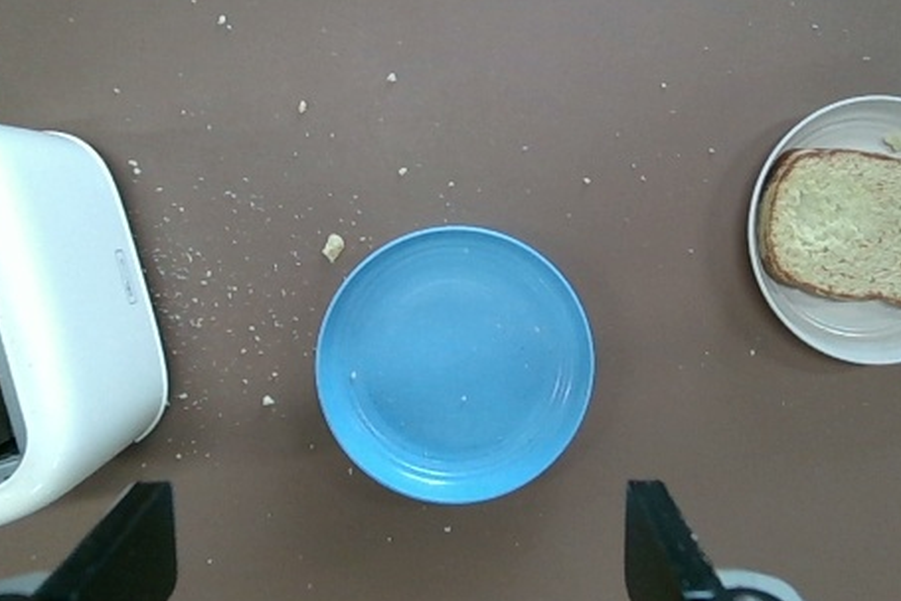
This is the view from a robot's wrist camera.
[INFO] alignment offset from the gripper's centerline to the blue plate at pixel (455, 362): 0.013 m to the right, then 0.085 m down
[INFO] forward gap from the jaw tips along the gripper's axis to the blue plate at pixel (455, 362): 0.392 m
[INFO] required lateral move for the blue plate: right
